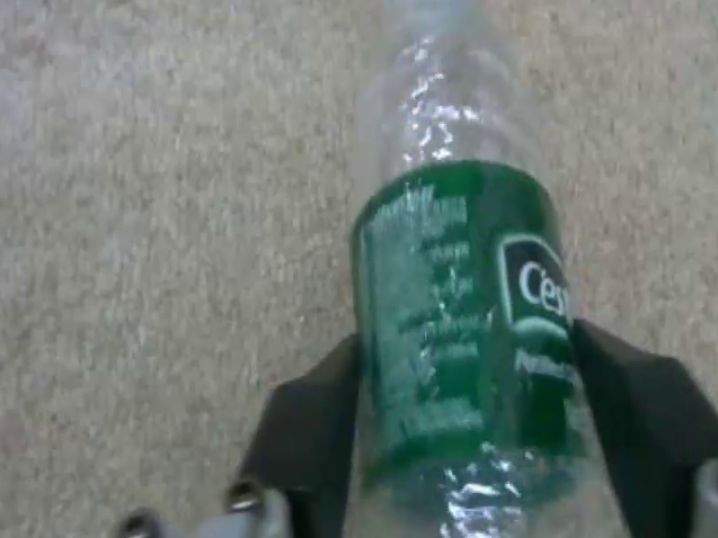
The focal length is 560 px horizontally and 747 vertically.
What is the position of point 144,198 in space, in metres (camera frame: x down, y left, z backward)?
(-0.017, 0.069, -0.193)

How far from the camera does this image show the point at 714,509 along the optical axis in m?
0.066

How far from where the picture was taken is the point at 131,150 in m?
0.200

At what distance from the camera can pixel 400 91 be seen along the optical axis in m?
0.130

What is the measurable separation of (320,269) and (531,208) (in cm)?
8.5

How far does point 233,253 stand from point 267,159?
30mm

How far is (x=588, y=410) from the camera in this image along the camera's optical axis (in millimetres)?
103

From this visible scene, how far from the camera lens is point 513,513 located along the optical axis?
0.090 meters

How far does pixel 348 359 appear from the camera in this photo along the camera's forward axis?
10.8 cm

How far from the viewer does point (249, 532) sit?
0.232 ft

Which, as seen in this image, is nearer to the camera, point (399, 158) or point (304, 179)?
point (399, 158)

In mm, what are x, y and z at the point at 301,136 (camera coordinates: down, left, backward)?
(-35, 20, -204)

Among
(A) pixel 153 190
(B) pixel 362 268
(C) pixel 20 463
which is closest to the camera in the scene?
(B) pixel 362 268

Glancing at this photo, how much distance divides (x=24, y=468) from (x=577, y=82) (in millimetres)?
213

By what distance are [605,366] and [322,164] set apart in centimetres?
12.5

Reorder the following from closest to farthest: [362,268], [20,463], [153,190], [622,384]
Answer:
[622,384]
[362,268]
[20,463]
[153,190]

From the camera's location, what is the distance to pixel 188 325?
0.178 metres

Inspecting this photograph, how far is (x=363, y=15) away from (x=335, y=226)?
0.073 m

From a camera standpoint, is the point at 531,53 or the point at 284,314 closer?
the point at 284,314

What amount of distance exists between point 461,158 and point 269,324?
0.087 meters

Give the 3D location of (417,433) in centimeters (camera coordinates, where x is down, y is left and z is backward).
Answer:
(2.2, -1.0, -9.6)

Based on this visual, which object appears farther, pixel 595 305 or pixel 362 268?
pixel 595 305

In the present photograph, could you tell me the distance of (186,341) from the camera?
176 mm
